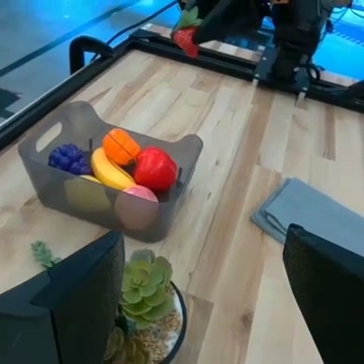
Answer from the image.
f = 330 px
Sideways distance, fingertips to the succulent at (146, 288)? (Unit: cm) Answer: Best guess: 3.2 cm to the left.
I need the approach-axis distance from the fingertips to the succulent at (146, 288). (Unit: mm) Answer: Close to 131 mm.
